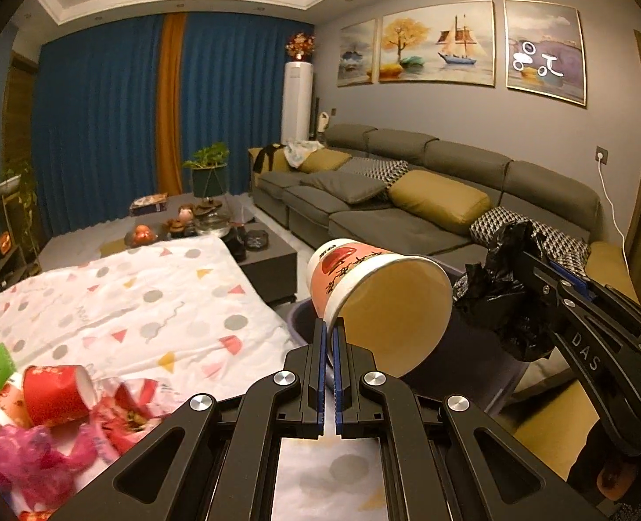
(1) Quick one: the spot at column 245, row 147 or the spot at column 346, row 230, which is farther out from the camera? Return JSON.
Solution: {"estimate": "spot at column 245, row 147"}
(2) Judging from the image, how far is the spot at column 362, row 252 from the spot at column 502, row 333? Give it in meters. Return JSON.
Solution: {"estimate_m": 0.12}
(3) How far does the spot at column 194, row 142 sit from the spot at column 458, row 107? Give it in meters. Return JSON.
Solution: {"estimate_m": 2.64}
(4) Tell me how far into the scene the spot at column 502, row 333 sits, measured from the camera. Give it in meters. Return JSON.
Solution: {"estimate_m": 0.15}
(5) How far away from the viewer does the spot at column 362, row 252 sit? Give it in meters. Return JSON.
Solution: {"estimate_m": 0.13}
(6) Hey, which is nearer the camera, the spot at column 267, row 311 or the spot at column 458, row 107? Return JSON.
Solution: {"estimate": "spot at column 267, row 311"}
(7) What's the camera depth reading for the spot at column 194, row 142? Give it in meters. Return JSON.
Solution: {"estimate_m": 2.56}
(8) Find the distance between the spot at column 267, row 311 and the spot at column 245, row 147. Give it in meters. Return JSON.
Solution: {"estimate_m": 3.08}
